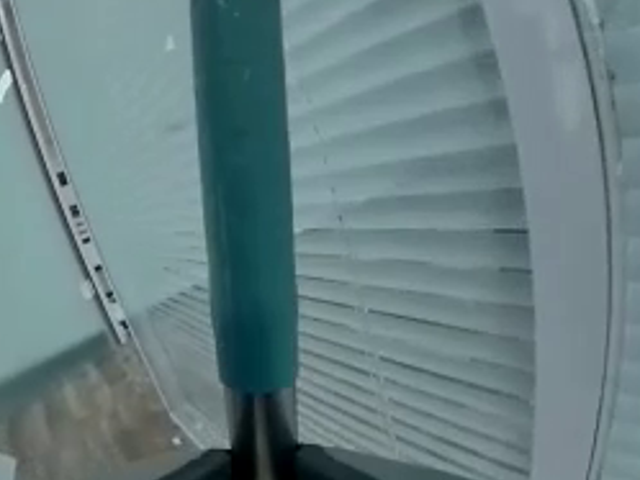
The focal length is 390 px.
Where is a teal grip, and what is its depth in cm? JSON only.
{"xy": [235, 11], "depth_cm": 7.6}
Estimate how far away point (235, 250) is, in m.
0.09
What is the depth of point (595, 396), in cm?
15.9
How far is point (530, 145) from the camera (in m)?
0.14
